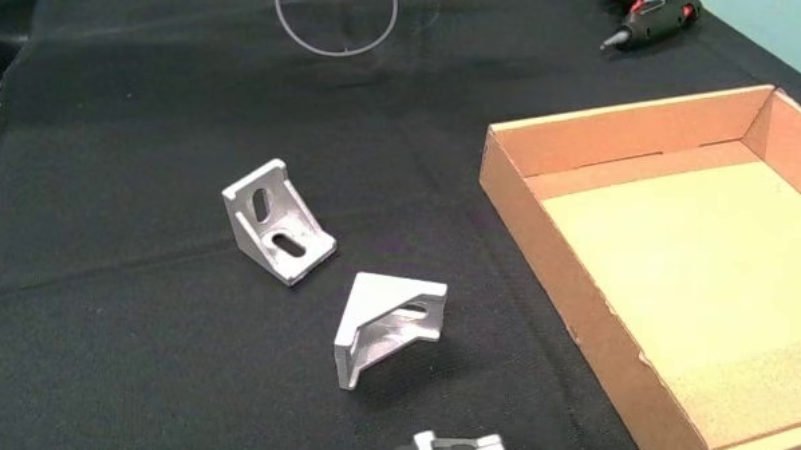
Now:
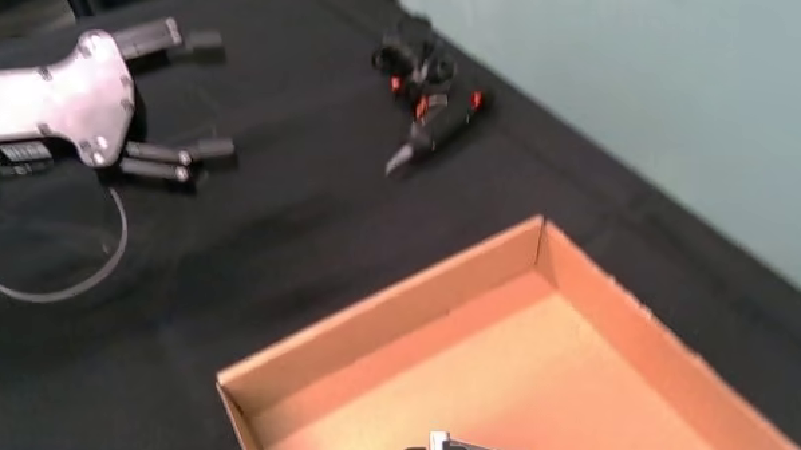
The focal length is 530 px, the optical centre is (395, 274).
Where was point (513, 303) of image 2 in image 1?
[720, 160]
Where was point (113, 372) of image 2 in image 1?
[359, 133]
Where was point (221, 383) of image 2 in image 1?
[493, 130]
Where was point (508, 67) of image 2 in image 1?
hidden
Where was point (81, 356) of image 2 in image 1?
[329, 117]
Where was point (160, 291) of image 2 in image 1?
[396, 89]
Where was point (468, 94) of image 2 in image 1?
[680, 5]
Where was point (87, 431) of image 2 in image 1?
[341, 165]
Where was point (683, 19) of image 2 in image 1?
out of view
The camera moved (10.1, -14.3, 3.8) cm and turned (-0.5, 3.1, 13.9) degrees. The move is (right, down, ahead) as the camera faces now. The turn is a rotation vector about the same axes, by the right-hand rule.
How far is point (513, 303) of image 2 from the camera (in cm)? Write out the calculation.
Match in image 1: (720, 160)
Lens distortion: small
With the camera's turn undone = (720, 160) rotated by (0.5, -3.1, -13.9) degrees = (647, 89)
Parallax in y = 89 - 303 = -214 px
Pixels from centre = 89 - 274 = -185 px
Depth = (focal length * move down - pixels from centre * move ahead) / parallax = (530 * (-14.3) - (-185) * 3.8) / (-214) = (-7579 - (-703)) / (-214) = -6876 / (-214) = 32.1 cm
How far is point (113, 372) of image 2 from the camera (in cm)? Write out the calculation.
Match in image 1: (359, 133)
Lens distortion: small
With the camera's turn undone = (359, 133) rotated by (0.5, -3.1, -13.9) degrees = (296, 143)
Parallax in y = 143 - 372 = -229 px
Pixels from centre = 143 - 274 = -131 px
Depth = (focal length * move down - pixels from centre * move ahead) / parallax = (530 * (-14.3) - (-131) * 3.8) / (-229) = (-7579 - (-497.8)) / (-229) = -7081.2 / (-229) = 30.9 cm
